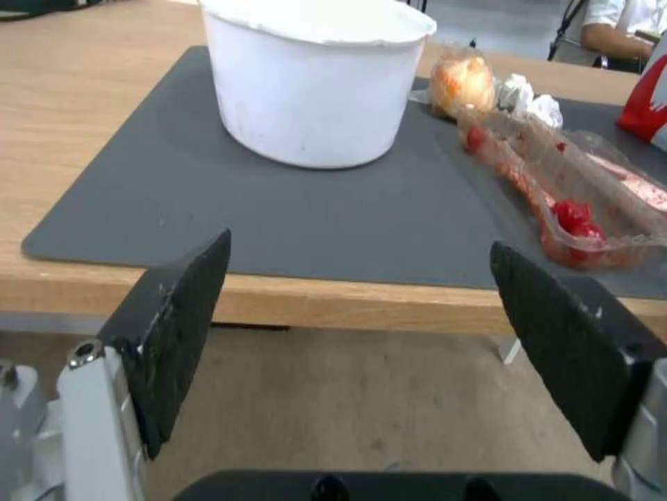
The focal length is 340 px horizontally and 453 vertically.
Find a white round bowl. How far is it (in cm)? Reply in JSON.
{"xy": [313, 83], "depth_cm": 27.2}
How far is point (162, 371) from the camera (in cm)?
8.4
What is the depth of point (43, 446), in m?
0.069
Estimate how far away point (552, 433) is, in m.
1.121
